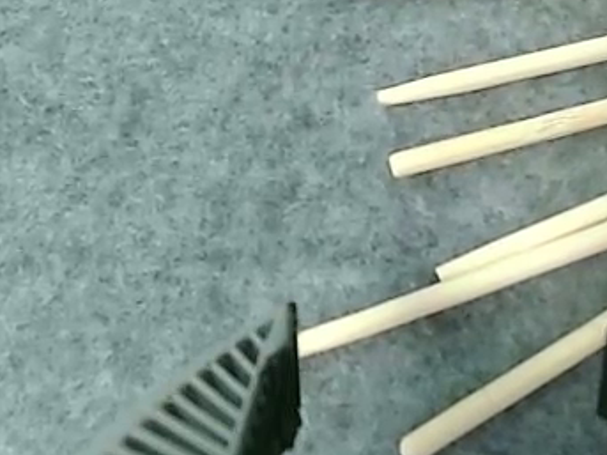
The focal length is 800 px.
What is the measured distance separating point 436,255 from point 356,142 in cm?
2.7

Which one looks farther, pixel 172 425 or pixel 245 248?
pixel 245 248

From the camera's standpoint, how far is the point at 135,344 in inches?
6.11

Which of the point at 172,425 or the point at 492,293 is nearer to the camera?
the point at 172,425

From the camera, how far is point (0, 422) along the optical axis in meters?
0.15

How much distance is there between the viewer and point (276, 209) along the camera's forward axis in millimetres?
158

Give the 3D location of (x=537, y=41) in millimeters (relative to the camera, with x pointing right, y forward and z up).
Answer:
(47, 159, 38)

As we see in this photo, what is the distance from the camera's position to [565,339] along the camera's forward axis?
0.15 meters

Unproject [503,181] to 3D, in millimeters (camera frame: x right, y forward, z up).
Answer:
(39, 155, 9)

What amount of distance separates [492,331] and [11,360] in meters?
0.09

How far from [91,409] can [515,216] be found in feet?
0.28

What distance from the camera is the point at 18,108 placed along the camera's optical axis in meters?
0.17

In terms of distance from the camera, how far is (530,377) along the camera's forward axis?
148 mm

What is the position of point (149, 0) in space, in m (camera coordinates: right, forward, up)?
(-0.032, 0.170, 0.048)

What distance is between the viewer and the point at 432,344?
0.497ft

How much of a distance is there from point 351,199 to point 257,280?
24mm

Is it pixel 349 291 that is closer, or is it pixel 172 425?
pixel 172 425

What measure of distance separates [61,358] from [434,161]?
0.08 m

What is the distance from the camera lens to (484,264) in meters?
0.15

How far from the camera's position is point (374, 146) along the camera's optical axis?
0.16 m
